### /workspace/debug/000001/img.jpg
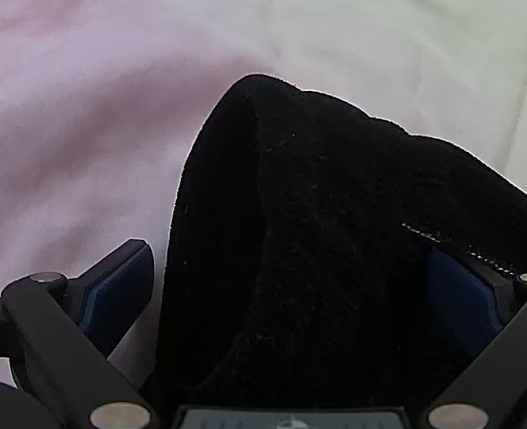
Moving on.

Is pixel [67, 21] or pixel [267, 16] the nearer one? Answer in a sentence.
It looks like pixel [67, 21] is nearer.
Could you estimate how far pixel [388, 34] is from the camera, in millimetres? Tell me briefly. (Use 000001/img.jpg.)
About 252 mm.
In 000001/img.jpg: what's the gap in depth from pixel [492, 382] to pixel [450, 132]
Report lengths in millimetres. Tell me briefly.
Around 164 mm, I think.
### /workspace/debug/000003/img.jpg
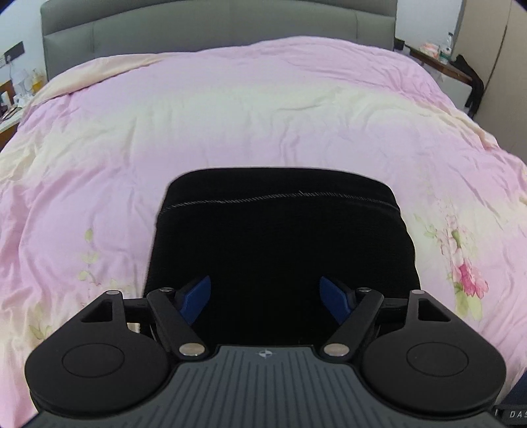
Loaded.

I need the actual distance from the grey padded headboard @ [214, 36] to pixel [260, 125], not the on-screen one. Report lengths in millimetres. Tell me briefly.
Best guess: 735 mm.
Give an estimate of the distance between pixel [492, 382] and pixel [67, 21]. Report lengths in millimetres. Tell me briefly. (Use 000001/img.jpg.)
roughly 173 mm
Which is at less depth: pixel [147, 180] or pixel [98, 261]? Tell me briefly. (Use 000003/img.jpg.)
Closer: pixel [98, 261]
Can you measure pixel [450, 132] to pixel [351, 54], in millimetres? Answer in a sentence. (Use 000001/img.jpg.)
I'd say 55 mm.
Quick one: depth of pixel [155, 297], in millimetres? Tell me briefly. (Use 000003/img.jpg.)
Somewhere near 86 mm.
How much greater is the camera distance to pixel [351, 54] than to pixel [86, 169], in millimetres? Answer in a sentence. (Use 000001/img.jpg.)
Pixel [351, 54] is farther by 70 mm.
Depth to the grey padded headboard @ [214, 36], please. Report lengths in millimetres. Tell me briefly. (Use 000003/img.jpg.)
842 mm, roughly.
